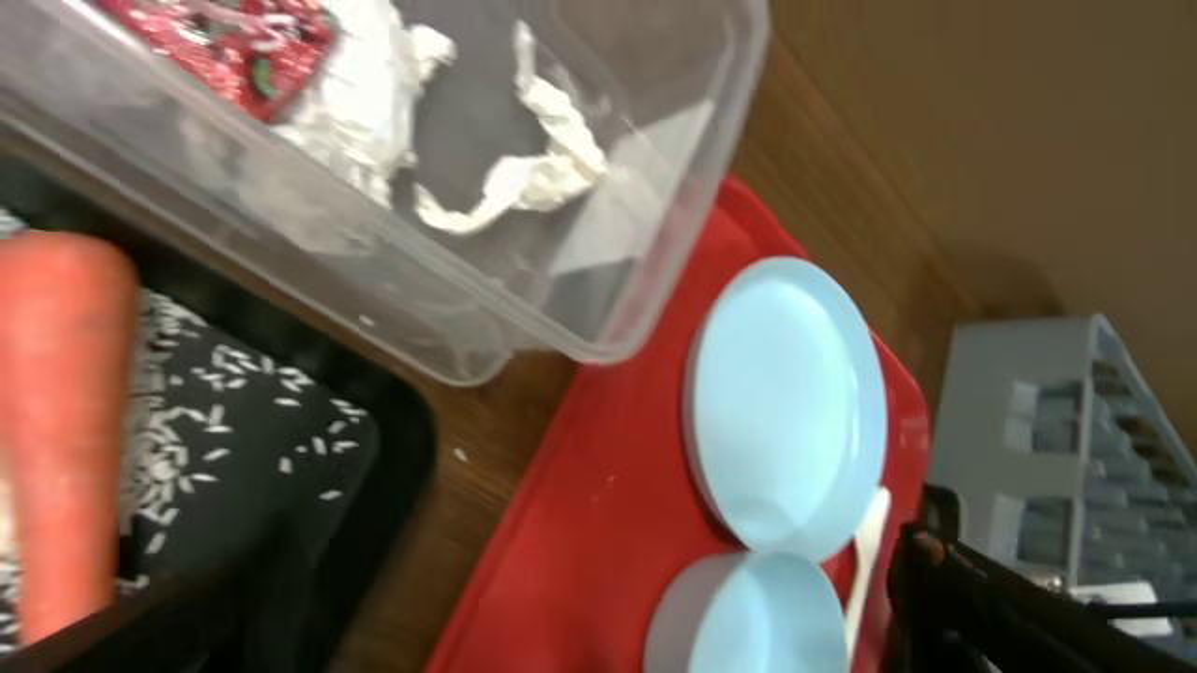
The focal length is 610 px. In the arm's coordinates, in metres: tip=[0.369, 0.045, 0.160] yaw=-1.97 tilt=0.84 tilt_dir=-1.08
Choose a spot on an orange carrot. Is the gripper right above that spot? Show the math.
Orange carrot: pixel (68, 430)
Spot straight below the gripper: (344, 481)
Offset right in the picture: about -0.081 m
Offset up in the picture: about 0.018 m
Picture right, in the arm's axes = (cos(yaw), sin(yaw)) = (cos(-1.97), sin(-1.97)) = (-0.389, -0.921)
Picture up, in the arm's axes = (-sin(yaw), cos(yaw)) = (0.921, -0.389)
Move = offset right * picture right + offset up * picture up = -0.081 * (-0.389, -0.921) + 0.018 * (0.921, -0.389) = (0.048, 0.068) m
Target = tip + move = (0.369, 0.045) + (0.048, 0.068) = (0.417, 0.113) m
Length of the move = sqrt(0.048^2 + 0.068^2) = 0.083 m
Lined up (within 0.02 m)? 0.083 >= 0.02, so no
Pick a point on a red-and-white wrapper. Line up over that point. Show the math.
Red-and-white wrapper: pixel (223, 38)
Spot straight below the gripper: (344, 481)
Offset right in the picture: about -0.057 m
Offset up in the picture: about 0.153 m
Picture right, in the arm's axes = (cos(yaw), sin(yaw)) = (cos(-1.97), sin(-1.97)) = (-0.389, -0.921)
Picture up, in the arm's axes = (-sin(yaw), cos(yaw)) = (0.921, -0.389)
Move = offset right * picture right + offset up * picture up = -0.057 * (-0.389, -0.921) + 0.153 * (0.921, -0.389) = (0.163, -0.007) m
Target = tip + move = (0.369, 0.045) + (0.163, -0.007) = (0.532, 0.038) m
Length of the move = sqrt(0.163^2 + (-0.007)^2) = 0.163 m
Lined up before moving (within 0.02 m)? 0.163 >= 0.02, so no
